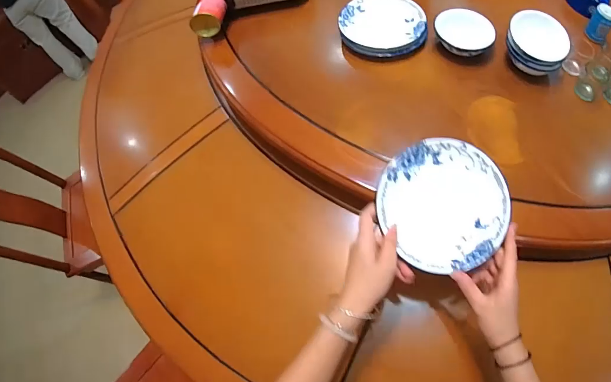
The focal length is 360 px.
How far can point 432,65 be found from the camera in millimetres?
591

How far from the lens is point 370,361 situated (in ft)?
1.627

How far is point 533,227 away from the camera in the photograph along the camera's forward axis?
447 millimetres

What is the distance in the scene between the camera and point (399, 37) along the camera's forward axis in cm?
59.0

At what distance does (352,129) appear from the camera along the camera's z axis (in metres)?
0.568

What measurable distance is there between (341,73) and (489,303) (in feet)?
1.502

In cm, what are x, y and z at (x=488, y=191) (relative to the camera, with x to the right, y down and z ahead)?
(21.9, -0.3, 39.6)

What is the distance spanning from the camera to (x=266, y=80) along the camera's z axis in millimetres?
669

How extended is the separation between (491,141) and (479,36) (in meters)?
0.202

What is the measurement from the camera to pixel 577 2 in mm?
564

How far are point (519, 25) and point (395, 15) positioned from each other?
22.9cm

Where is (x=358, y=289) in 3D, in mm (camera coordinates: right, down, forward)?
(55, 104, 367)

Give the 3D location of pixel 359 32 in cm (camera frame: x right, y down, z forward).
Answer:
(8.9, -29.1, 61.2)

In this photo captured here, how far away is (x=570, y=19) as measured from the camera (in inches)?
22.82

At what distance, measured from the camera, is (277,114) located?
62.6 centimetres
